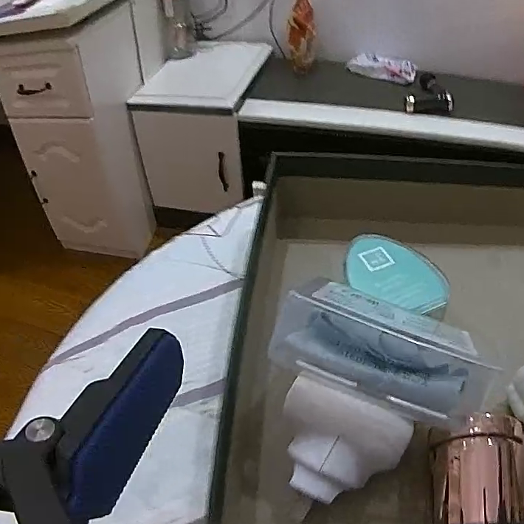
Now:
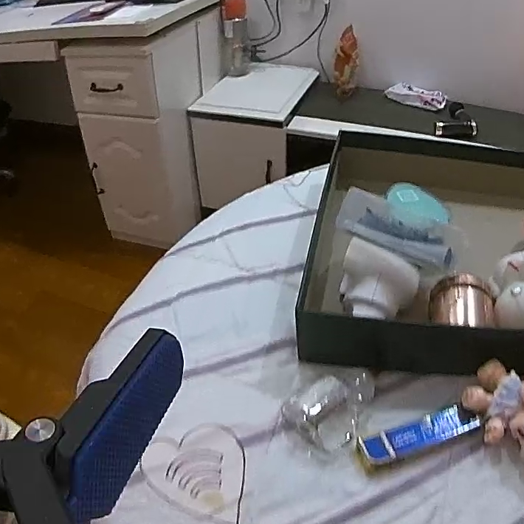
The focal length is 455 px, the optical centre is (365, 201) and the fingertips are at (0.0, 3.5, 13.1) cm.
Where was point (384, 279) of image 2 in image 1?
[351, 442]
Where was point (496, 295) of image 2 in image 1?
[523, 428]
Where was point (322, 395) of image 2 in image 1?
out of view
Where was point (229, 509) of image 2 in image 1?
out of view
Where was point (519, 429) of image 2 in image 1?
out of view
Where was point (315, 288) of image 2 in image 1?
[244, 433]
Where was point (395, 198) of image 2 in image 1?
[358, 266]
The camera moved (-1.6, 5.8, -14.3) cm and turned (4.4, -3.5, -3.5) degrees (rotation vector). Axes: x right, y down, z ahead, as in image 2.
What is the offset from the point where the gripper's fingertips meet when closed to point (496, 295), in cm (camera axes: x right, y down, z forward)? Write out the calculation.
Same point in image 1: (523, 428)
Lens distortion: too large to triangulate
Depth ~ 32.7 cm
Right of the camera ~ 9.8 cm
Down from the camera ~ 7.1 cm
From the fingertips = (right, down, depth) - fingertips = (9.8, 7.1, 32.7) - (0.0, 3.5, 13.1) = (9.8, 3.6, 19.6) cm
Between the fingers? no
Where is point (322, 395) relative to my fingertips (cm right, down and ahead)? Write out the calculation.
Same point in image 1: out of view, so can't triangulate
Depth ~ 25.7 cm
Right of the camera ~ -2.6 cm
Down from the camera ~ 11.7 cm
From the fingertips = (right, down, depth) - fingertips = (-2.6, 11.7, 25.7) - (0.0, 3.5, 13.1) = (-2.6, 8.2, 12.6) cm
Between the fingers? no
